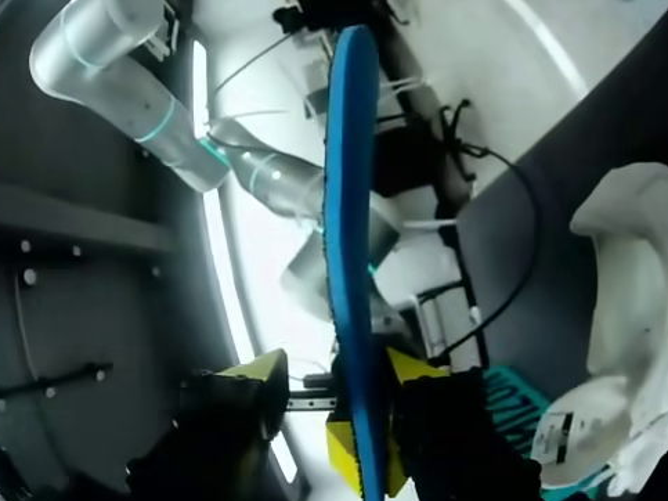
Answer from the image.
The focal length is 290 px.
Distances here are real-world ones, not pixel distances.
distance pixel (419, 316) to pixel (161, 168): 342.6 cm
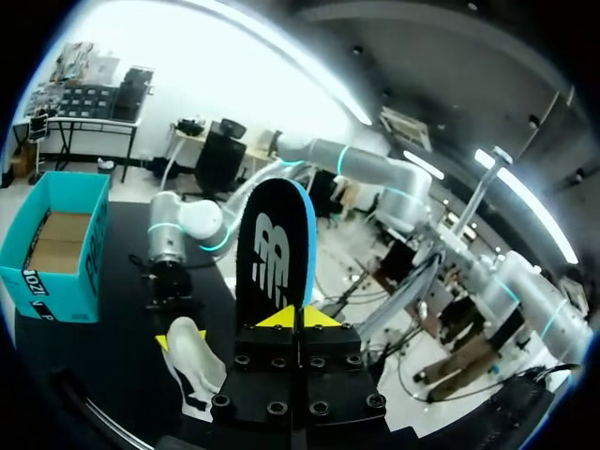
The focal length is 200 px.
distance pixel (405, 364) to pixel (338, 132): 457.5 cm
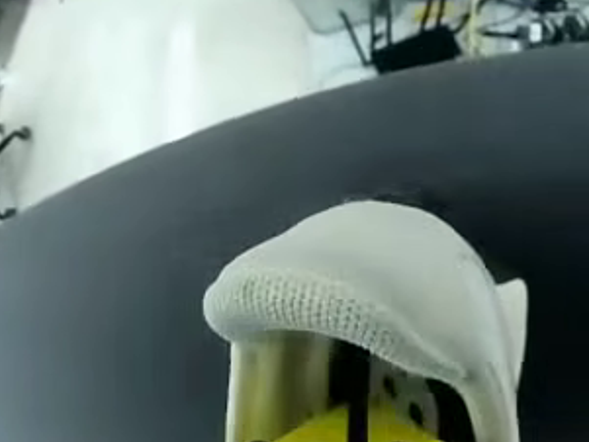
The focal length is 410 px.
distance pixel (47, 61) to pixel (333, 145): 217.2 cm
